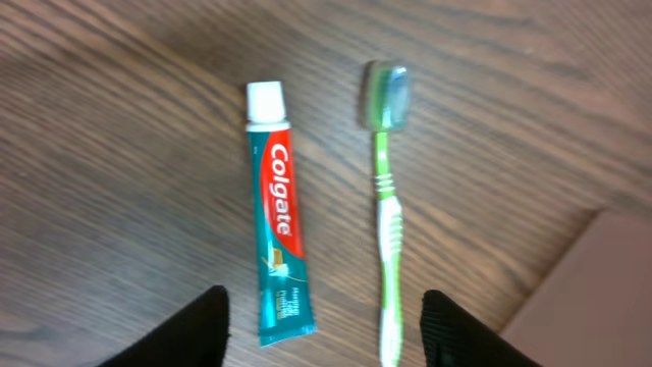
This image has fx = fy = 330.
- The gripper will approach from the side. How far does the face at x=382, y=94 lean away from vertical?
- around 26 deg
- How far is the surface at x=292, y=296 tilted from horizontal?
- around 17 deg
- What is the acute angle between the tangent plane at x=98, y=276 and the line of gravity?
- around 90 deg
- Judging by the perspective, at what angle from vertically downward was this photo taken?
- around 15 deg
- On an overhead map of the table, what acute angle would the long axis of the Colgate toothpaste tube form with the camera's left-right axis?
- around 84 deg
